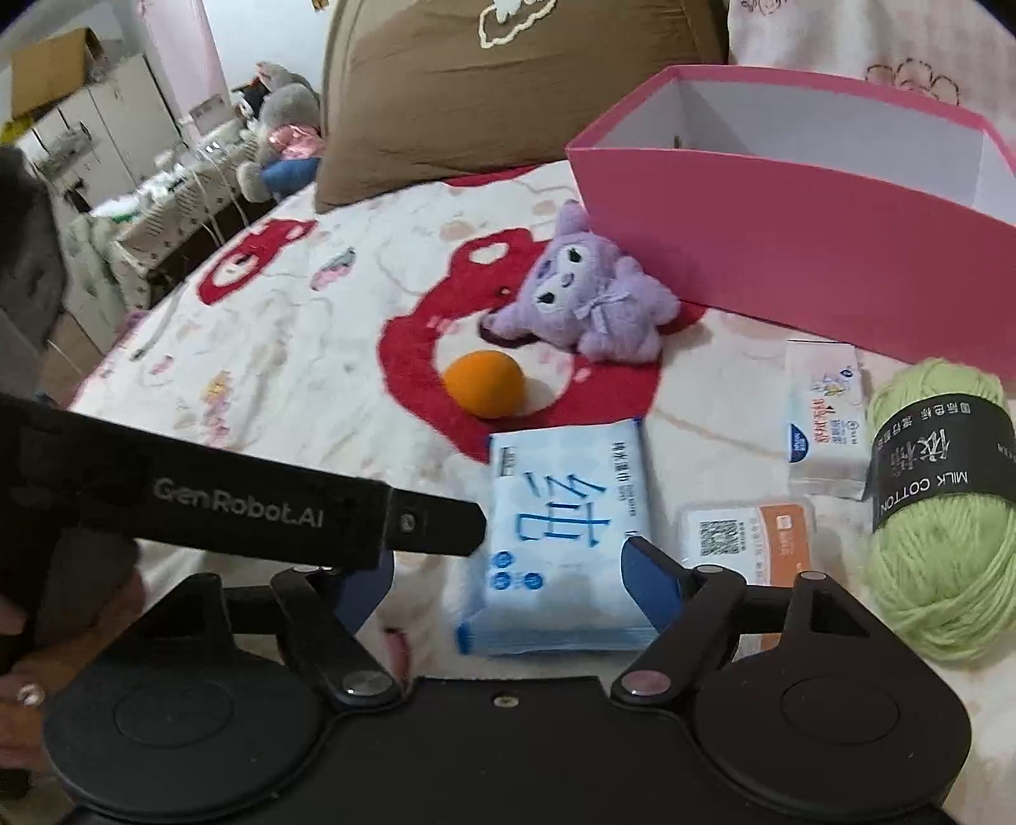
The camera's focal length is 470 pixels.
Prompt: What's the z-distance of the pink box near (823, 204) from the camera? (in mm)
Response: 166 millimetres

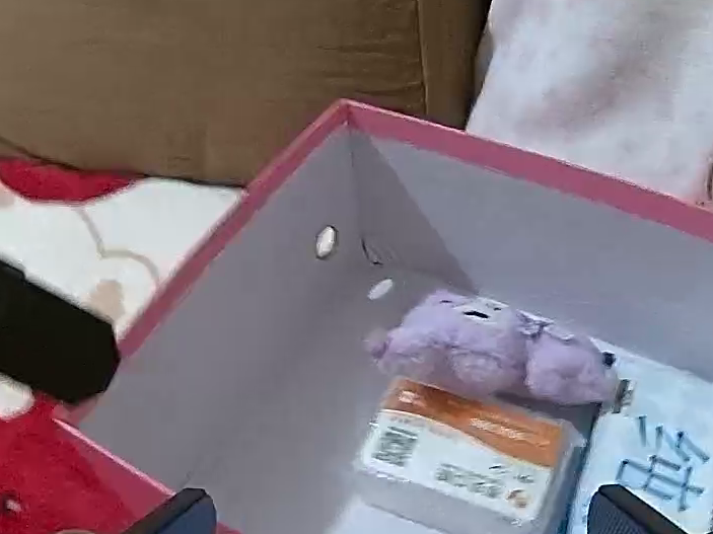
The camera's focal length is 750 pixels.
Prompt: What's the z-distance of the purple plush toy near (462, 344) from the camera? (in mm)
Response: 322 millimetres

